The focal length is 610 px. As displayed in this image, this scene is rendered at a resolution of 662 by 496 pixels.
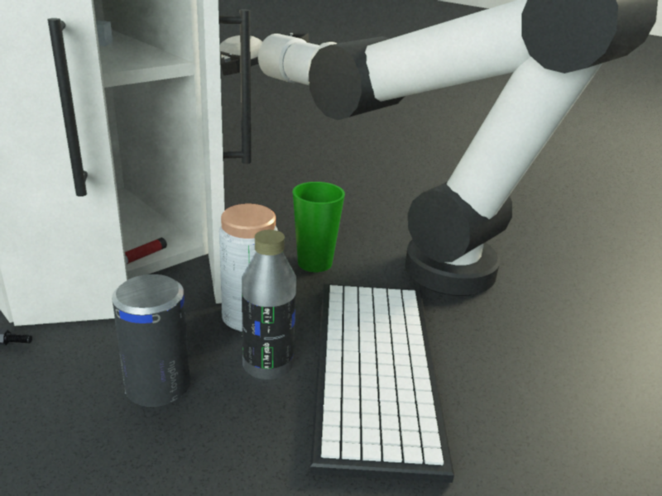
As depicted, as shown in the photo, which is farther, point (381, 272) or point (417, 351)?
point (381, 272)

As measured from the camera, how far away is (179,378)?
61.6 cm

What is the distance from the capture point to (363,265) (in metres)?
0.882

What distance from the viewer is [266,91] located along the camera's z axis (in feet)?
5.359

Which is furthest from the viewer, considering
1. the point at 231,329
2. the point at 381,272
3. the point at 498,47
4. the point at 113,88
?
the point at 113,88

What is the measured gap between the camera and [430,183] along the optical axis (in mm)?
1160

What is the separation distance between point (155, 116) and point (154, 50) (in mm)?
105

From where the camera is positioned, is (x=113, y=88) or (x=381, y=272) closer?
(x=381, y=272)

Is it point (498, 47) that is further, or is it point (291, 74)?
point (291, 74)

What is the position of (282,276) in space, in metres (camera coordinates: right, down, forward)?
(-0.048, 0.029, 0.612)

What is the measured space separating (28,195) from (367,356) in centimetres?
40.1

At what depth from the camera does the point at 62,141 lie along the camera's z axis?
62.0cm

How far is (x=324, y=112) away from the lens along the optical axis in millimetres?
853

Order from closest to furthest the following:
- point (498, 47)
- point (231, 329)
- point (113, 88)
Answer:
point (498, 47) → point (231, 329) → point (113, 88)

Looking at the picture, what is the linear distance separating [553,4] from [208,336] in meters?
0.517

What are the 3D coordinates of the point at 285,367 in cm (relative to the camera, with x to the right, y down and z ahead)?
(-4.9, 13.0, 66.7)

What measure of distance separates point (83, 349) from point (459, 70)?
1.771ft

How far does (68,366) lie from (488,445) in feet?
1.472

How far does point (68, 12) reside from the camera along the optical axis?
56.4 centimetres

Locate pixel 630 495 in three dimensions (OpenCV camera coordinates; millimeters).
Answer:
(274, 226, 559)

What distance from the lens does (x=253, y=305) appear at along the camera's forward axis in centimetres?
61.9

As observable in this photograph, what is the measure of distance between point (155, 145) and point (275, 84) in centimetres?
86.5

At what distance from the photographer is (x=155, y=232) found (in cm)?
90.0
